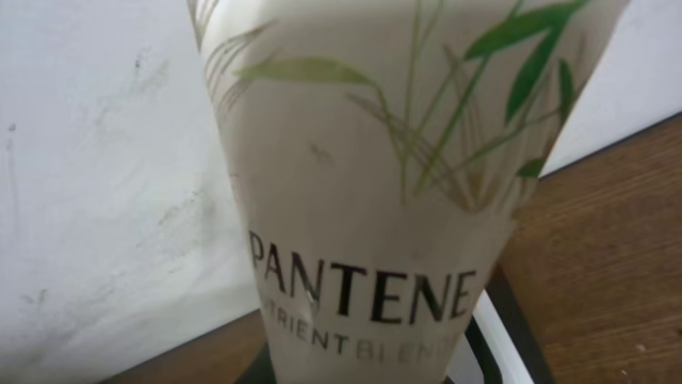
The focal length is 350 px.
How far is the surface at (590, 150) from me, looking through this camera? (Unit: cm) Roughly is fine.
20 centimeters
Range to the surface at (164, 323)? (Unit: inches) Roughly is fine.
15 inches
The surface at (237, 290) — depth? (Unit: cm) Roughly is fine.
32 centimeters
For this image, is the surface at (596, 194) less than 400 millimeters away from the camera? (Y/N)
Y
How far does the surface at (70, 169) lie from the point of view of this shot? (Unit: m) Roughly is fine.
0.18 meters
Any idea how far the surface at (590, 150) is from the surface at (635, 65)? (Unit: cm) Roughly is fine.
6 centimeters
